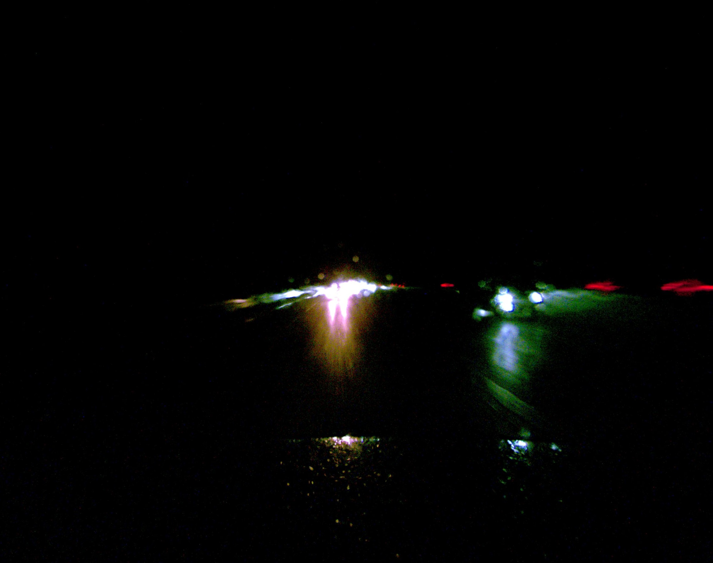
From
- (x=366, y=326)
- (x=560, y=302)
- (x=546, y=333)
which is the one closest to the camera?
(x=546, y=333)

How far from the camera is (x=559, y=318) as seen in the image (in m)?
12.3

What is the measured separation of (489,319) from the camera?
12453mm

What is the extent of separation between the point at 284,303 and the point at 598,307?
21.0m

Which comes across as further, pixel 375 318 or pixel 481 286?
pixel 481 286

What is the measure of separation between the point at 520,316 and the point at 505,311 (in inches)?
52.6

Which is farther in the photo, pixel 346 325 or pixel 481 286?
pixel 481 286

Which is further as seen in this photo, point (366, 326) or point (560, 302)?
point (560, 302)

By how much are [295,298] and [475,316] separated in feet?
75.1

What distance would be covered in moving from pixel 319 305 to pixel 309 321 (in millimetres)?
10215

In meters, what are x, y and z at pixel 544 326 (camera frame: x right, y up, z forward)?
(6.33, -1.55, 10.27)

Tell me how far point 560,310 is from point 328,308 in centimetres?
1317

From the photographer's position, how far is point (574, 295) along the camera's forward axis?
18859 mm

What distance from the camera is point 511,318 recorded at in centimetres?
1262

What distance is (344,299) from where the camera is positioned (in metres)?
29.4

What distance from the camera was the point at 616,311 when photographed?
1397 centimetres

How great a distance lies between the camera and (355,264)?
10.8ft

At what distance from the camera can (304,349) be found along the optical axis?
7.50 metres

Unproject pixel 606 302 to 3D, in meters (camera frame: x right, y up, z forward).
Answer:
(13.36, -1.13, 16.50)

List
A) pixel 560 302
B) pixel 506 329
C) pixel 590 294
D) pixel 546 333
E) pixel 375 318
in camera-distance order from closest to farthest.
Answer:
pixel 546 333, pixel 506 329, pixel 375 318, pixel 590 294, pixel 560 302

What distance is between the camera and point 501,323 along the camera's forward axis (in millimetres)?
11271

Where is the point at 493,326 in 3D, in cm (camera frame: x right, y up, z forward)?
(483, -159, 1057)

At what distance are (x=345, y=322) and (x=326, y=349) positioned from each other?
4.92 meters
